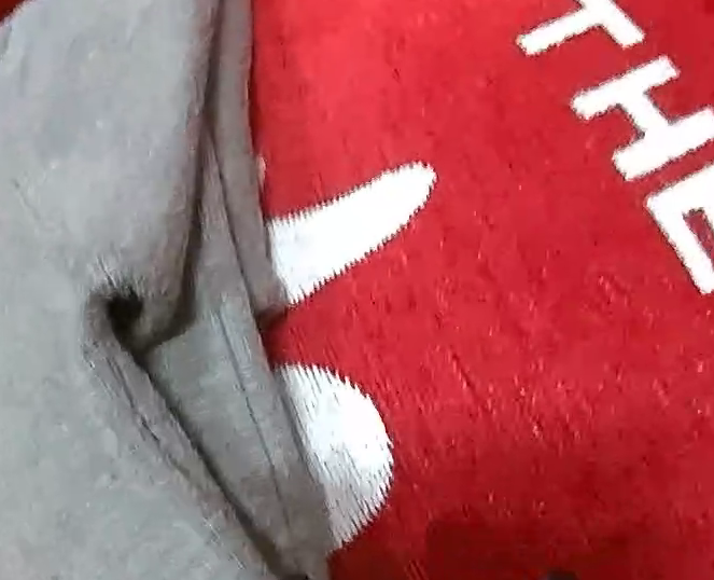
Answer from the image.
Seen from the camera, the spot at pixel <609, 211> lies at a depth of 16.3 cm.
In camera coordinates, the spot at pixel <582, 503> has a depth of 14.5 cm.
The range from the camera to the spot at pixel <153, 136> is 18.2 cm.
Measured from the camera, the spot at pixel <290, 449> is 16.4 cm away.
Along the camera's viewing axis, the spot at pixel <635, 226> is 15.9 cm out.
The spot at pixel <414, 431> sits 16.3 cm from the camera.
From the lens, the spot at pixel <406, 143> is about 19.0 cm away.
